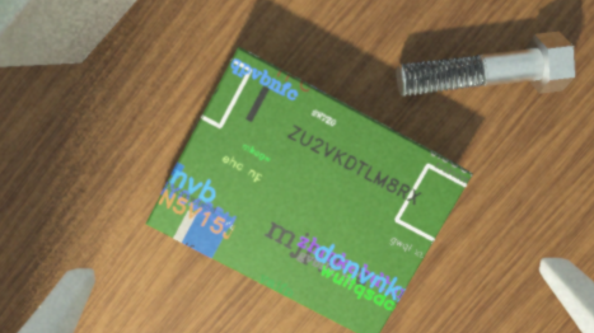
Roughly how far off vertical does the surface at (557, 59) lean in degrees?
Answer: 90
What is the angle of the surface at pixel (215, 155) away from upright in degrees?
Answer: 90
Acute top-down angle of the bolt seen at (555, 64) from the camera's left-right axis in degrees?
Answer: 6
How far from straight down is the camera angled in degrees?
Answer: 11
